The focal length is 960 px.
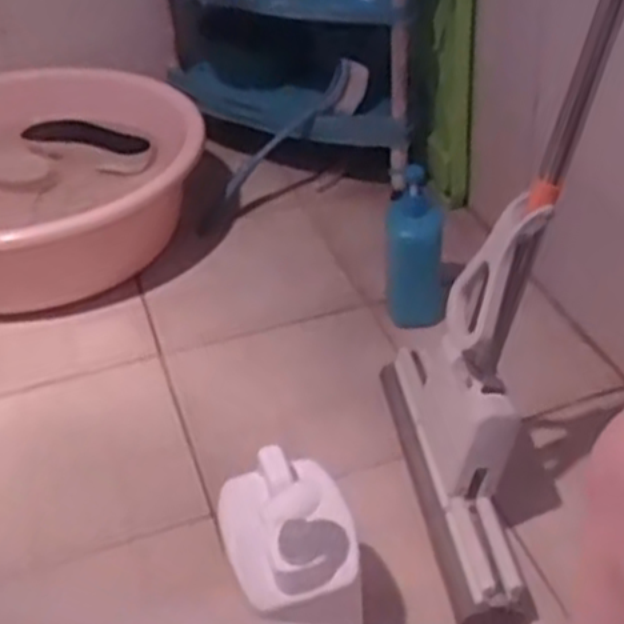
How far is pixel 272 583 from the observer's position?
852 millimetres

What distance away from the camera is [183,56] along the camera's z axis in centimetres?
172.0

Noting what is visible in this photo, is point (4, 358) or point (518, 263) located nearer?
point (518, 263)

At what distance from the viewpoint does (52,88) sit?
5.179 feet

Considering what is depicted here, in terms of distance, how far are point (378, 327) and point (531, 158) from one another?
0.505m

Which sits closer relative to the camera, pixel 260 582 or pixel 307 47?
pixel 260 582

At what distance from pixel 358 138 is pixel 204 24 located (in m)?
0.332

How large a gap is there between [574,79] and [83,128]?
0.800 metres

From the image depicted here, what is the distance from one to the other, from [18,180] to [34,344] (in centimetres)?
36.5

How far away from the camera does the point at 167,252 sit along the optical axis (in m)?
1.539

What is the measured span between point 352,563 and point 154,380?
1.585ft

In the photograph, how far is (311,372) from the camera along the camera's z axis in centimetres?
123.2

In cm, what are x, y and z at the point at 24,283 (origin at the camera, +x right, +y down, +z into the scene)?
(-42.2, -4.5, 147.3)

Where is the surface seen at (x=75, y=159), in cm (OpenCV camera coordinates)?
(-38.7, -25.3, 161.6)

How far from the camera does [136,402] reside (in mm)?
1245

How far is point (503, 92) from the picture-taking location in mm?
1501

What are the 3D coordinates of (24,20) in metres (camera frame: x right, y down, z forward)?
(-0.480, -0.491, 1.641)

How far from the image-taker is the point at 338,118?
158.1 centimetres

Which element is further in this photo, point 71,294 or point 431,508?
point 71,294

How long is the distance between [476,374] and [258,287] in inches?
20.98

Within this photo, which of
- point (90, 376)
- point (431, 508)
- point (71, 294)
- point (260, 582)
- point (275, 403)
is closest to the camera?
point (260, 582)

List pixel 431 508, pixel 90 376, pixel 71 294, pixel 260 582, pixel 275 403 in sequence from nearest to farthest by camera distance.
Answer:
pixel 260 582 < pixel 431 508 < pixel 275 403 < pixel 90 376 < pixel 71 294

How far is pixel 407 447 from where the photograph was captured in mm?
1139
